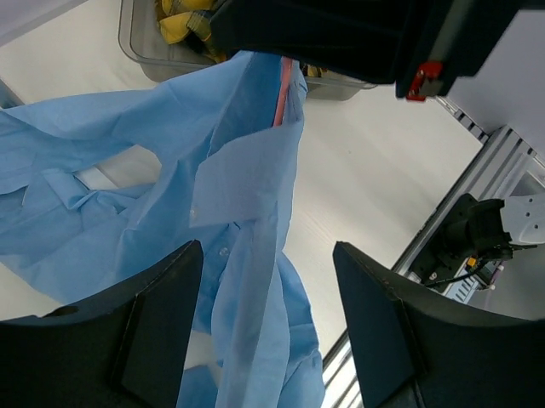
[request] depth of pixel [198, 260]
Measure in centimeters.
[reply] The camera is 14.5 centimetres from pixel [198, 260].
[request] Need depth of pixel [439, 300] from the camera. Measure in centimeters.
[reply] The depth is 8.4 centimetres.
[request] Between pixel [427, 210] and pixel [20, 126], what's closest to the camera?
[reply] Pixel [20, 126] is in front.
